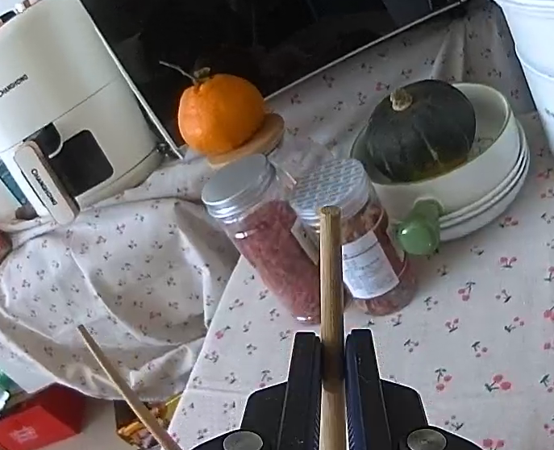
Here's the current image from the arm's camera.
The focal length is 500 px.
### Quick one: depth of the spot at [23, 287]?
Approx. 66.9 cm.

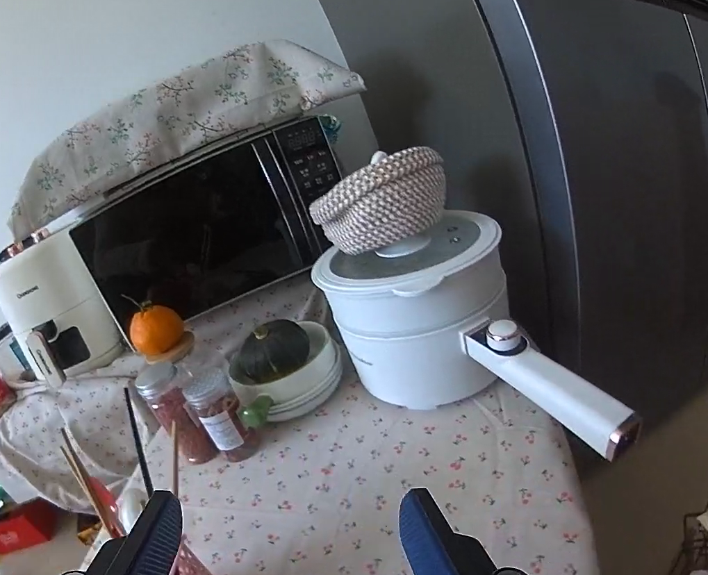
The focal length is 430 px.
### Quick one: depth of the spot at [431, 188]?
Approx. 47.0 cm.

